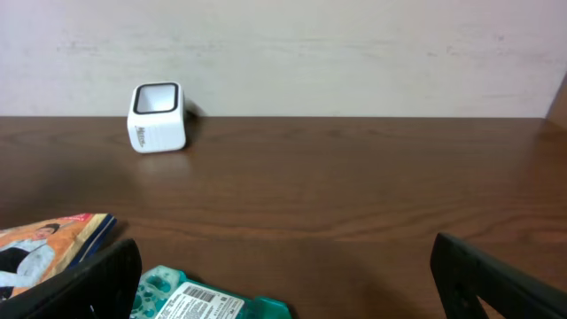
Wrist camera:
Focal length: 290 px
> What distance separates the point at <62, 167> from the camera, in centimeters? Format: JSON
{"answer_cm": 44.7}
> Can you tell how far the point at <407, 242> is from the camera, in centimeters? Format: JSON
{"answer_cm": 30.9}
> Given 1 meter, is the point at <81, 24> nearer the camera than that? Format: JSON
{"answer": true}
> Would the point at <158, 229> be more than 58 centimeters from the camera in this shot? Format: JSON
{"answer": false}
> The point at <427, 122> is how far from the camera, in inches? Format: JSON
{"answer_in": 22.7}
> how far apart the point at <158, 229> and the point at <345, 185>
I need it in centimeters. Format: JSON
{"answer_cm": 24.6}
